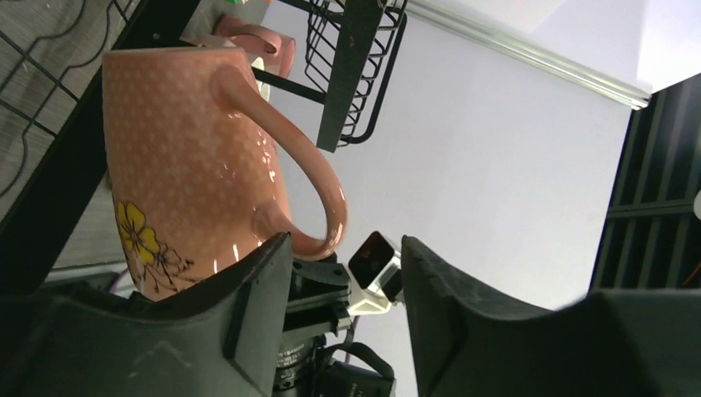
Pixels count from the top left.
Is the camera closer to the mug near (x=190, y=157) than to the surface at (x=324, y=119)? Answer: yes
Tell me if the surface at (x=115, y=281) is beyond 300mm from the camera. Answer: yes
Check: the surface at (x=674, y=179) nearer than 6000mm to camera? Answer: yes
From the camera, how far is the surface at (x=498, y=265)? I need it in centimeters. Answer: 81.8cm
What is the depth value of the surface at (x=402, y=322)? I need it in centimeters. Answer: 77.6cm
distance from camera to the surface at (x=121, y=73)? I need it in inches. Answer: 5.3in
